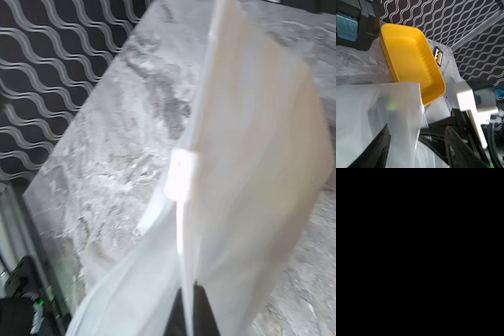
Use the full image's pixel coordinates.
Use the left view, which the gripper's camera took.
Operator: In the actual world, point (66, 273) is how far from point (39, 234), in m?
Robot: about 0.115 metres
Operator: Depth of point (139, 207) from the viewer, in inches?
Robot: about 14.8 inches
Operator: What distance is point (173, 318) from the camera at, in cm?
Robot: about 7.9 centimetres
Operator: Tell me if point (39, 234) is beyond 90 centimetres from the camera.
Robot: nope
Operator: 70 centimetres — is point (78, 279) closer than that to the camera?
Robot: yep
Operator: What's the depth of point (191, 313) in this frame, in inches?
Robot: about 3.1 inches
